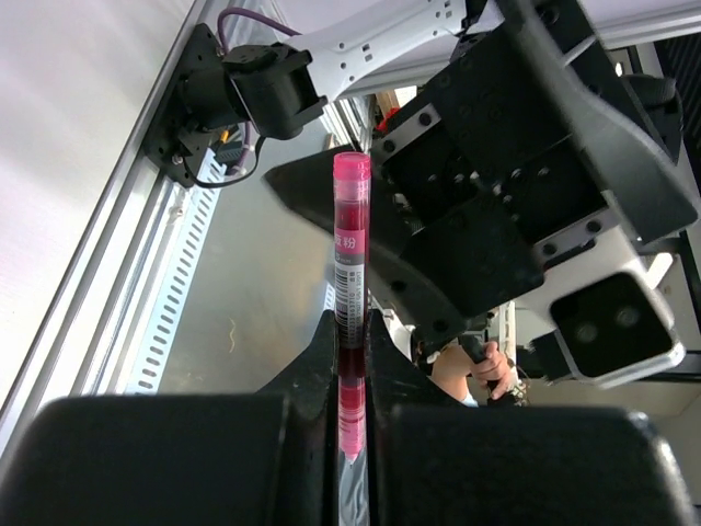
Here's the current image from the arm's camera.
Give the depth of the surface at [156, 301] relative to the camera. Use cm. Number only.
42.6
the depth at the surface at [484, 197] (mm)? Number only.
184
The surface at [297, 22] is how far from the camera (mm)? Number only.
710
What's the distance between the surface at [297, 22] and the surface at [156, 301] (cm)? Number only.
53.4
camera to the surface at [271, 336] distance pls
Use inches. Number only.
24.7
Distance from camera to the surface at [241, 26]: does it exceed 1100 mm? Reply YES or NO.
NO.
